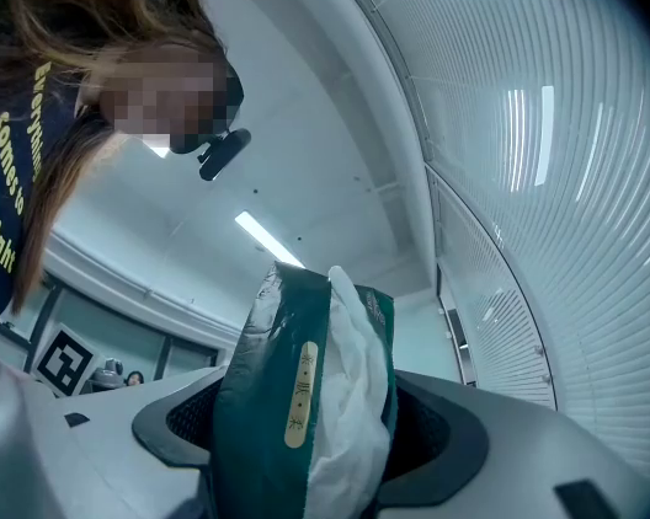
Say the depth of point (341, 119). I need it in meters.
about 1.76m
Quick check: how far is point (225, 234) from point (309, 123), in meters?
about 1.98m
what depth is point (255, 234) at
I need it in meters.
about 2.11m
